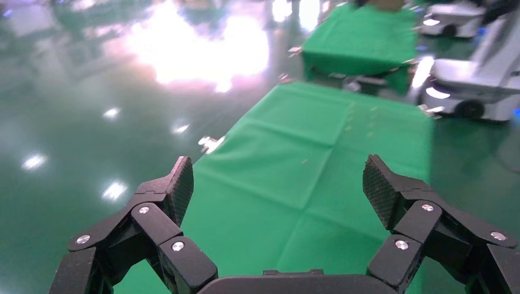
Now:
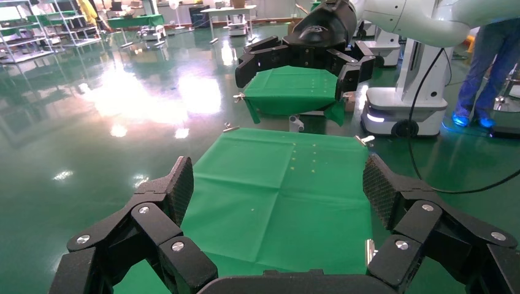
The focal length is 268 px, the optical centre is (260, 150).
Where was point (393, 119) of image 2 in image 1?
[459, 97]
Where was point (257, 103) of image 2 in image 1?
[314, 59]
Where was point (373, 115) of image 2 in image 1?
[434, 90]
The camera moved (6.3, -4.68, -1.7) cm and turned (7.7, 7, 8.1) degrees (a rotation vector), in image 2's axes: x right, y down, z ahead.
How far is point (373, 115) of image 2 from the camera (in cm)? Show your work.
Same point in image 1: (434, 90)
Lens distortion: small
Corrected for the turn = (434, 90) rotated by (-7.7, -7, -8.1) degrees = (381, 110)
Shift in x = 381 - 373 = 8 px, too small to triangulate
Estimated depth: about 227.7 cm
